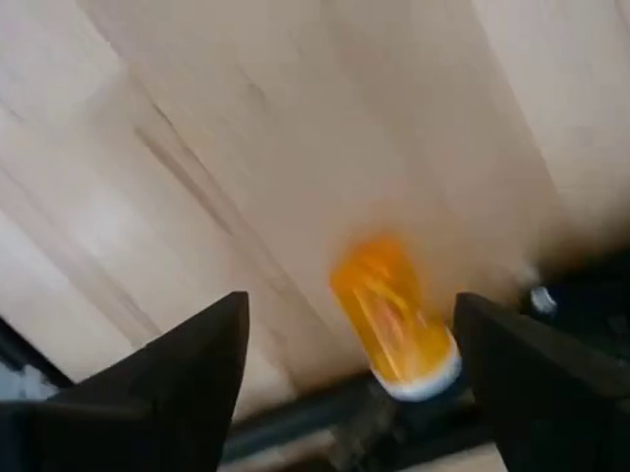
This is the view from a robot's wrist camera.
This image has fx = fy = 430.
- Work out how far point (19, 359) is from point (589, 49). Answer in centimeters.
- Roughly 37.6 centimeters.
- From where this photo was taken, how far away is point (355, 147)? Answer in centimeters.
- It's roughly 20.0 centimeters from the lens.
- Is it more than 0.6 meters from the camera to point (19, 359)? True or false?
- false
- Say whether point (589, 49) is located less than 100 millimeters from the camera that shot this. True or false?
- false
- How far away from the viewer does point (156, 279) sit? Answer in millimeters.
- Roughly 251 millimeters from the viewpoint.
